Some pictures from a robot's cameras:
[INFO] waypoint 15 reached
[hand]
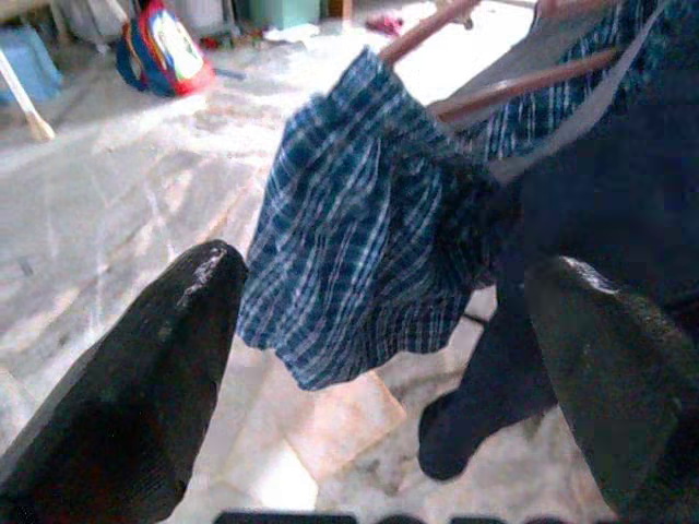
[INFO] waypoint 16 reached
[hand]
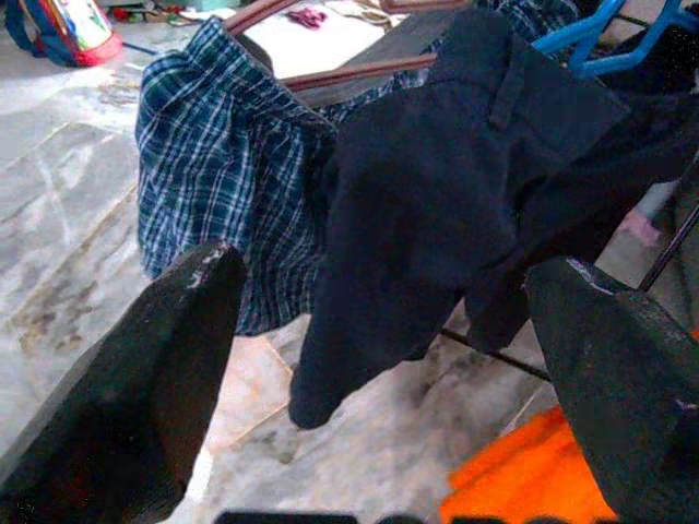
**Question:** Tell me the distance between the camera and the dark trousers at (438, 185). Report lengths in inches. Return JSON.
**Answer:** {"result_in": 8}

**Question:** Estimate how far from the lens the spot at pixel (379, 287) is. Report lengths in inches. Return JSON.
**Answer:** {"result_in": 11}

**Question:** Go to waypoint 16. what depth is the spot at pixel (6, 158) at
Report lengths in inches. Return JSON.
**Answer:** {"result_in": 45}

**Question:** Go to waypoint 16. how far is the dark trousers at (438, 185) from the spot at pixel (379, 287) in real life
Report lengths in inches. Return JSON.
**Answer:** {"result_in": 3}

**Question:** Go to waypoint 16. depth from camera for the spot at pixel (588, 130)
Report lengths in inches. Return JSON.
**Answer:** {"result_in": 8}

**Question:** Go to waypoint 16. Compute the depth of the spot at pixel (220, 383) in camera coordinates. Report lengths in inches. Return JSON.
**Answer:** {"result_in": 4}

